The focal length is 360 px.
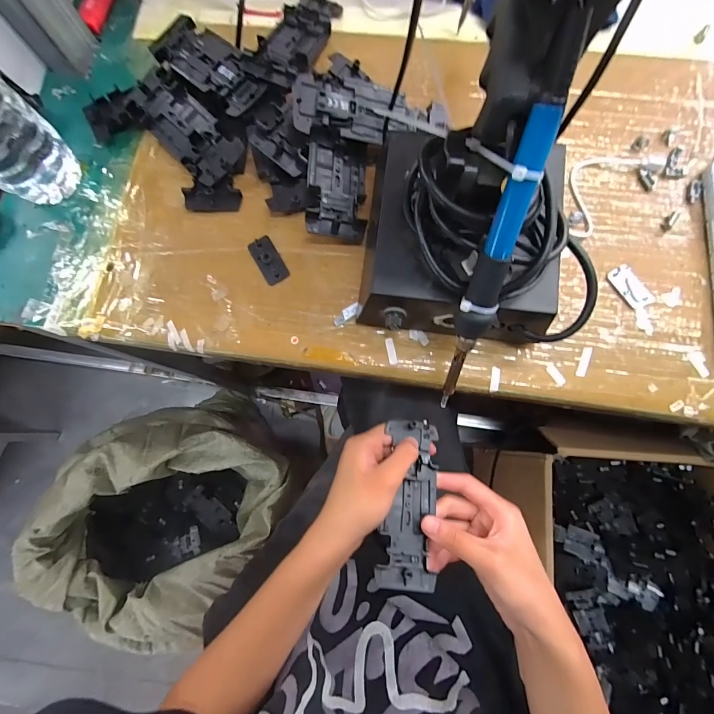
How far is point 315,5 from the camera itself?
13.48 inches

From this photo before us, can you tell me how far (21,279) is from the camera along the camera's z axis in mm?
305

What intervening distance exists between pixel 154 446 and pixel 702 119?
74.2cm

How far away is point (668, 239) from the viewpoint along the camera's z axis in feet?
0.94

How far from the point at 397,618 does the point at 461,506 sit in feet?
0.51

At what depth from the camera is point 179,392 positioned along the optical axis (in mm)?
1100

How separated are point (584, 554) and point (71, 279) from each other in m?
0.87

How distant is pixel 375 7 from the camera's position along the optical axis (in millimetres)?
340

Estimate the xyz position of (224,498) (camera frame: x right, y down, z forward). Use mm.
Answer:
(-265, 282, 721)

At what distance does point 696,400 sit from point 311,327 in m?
0.29

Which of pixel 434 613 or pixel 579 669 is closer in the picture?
pixel 579 669

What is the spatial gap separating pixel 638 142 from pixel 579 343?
0.18m

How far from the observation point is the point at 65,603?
517mm

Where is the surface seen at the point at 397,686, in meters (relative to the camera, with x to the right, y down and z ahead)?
(0.036, 0.293, 0.321)

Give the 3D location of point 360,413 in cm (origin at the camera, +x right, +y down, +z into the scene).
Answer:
(0.4, 8.0, 51.0)

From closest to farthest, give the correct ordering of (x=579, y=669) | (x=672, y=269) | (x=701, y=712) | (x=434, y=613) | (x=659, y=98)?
(x=579, y=669)
(x=672, y=269)
(x=659, y=98)
(x=434, y=613)
(x=701, y=712)

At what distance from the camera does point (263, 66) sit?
0.30 m

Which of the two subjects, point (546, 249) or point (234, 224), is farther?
point (234, 224)

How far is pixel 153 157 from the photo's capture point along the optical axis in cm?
31.9

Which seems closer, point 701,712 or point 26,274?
point 26,274

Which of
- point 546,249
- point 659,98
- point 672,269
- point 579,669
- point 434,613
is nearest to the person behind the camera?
point 546,249

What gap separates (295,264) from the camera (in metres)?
0.30

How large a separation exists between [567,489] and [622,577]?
0.527ft
